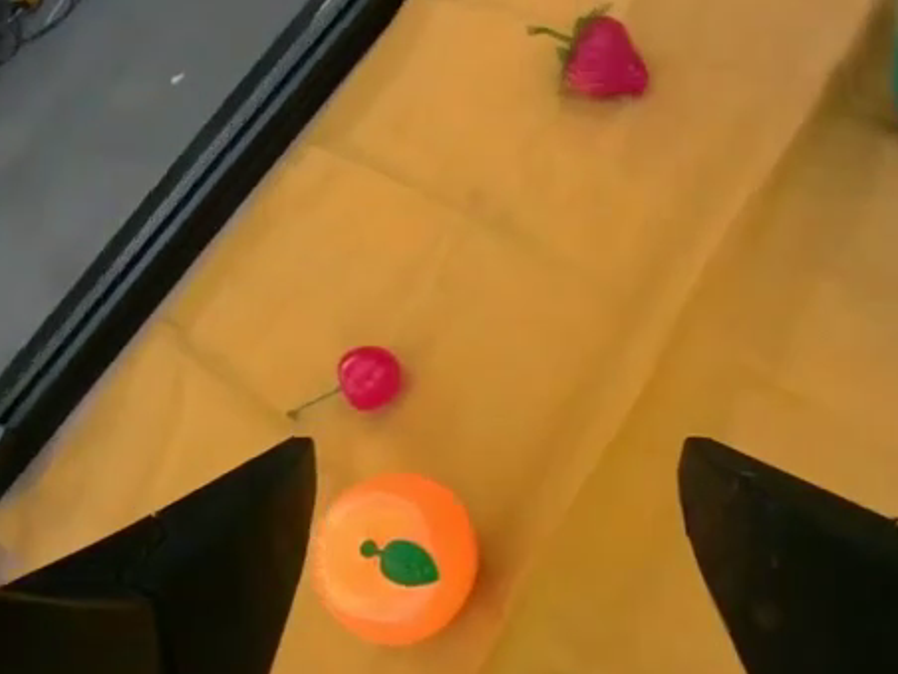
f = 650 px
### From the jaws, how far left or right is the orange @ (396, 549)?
1.9 cm to the left

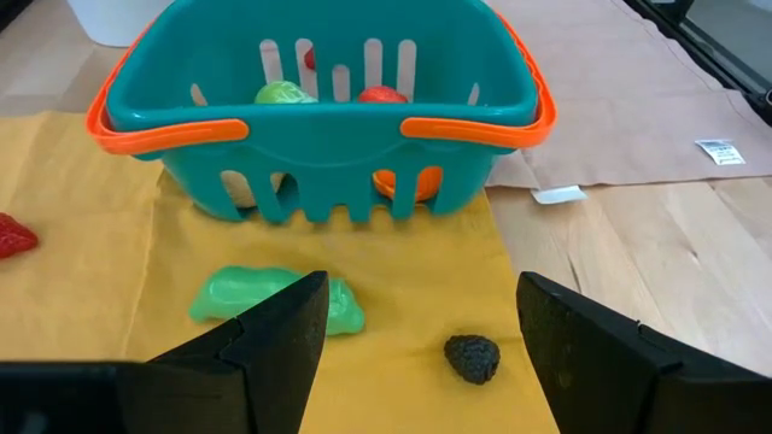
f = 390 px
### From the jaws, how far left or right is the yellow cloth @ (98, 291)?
17.6 cm to the left

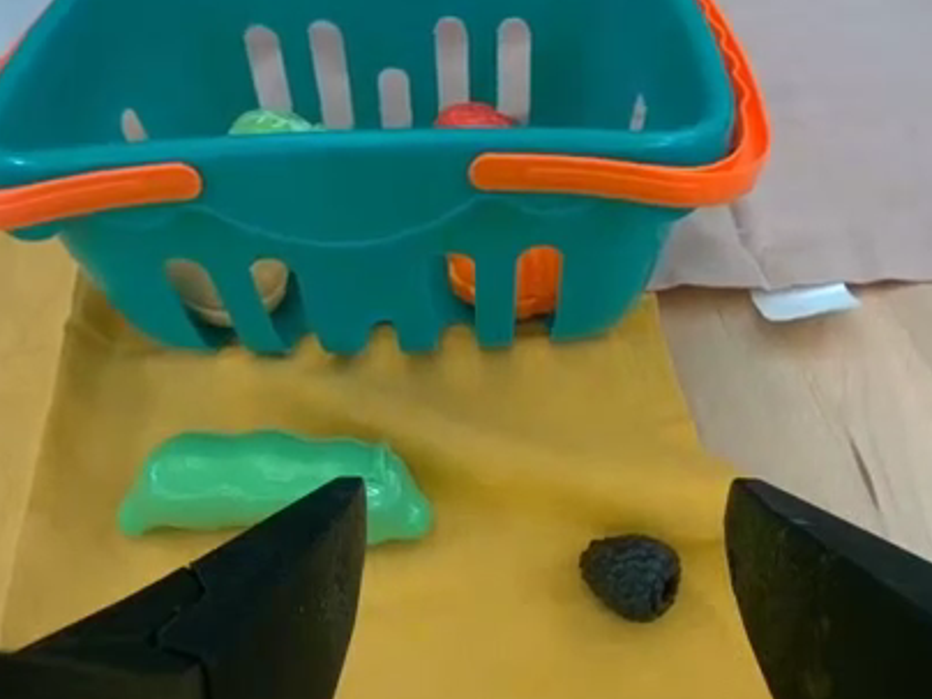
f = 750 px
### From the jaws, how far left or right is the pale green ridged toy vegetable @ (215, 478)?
8.7 cm to the left

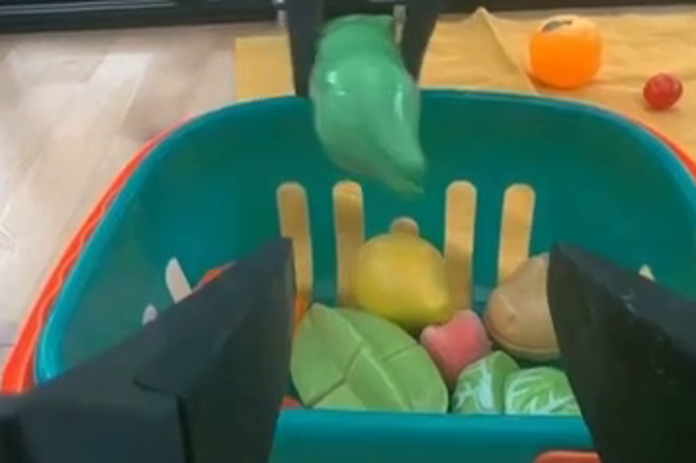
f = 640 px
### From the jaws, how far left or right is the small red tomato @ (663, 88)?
19.8 cm to the right

